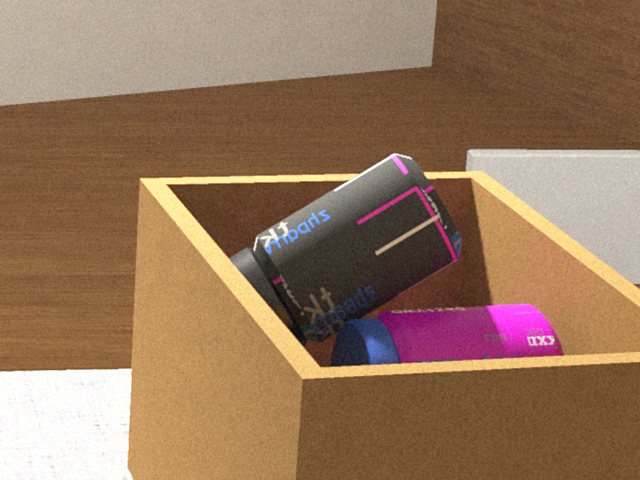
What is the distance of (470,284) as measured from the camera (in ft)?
4.101

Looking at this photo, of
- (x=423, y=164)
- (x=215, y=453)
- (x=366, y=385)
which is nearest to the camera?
(x=366, y=385)

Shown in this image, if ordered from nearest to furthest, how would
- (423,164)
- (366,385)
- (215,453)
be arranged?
(366,385) < (215,453) < (423,164)

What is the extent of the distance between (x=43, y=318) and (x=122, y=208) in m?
0.619

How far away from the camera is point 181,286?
3.663 feet

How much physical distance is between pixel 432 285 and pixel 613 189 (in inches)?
98.74

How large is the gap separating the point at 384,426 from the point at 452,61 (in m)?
4.343

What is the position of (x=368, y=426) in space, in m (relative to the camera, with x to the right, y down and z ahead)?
(0.021, 0.079, 0.942)

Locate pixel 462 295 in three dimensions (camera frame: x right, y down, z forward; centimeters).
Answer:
(8.1, 3.2, 126.2)

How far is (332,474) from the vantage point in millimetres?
944

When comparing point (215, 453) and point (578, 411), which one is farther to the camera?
point (215, 453)

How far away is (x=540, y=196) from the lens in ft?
12.136

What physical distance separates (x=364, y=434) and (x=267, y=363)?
0.060m

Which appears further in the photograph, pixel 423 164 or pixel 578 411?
pixel 423 164

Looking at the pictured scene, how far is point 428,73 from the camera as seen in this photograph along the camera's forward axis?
5.241 metres

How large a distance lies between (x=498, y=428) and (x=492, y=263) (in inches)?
10.47

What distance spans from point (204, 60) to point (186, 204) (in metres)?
3.767

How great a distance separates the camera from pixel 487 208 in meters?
1.222

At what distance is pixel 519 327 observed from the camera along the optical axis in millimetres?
1089

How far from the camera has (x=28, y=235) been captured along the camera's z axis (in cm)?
383.4

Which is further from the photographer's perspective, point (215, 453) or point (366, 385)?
point (215, 453)

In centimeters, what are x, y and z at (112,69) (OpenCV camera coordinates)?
(-45.2, -37.1, 481.0)

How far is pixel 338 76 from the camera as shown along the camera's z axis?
5148mm
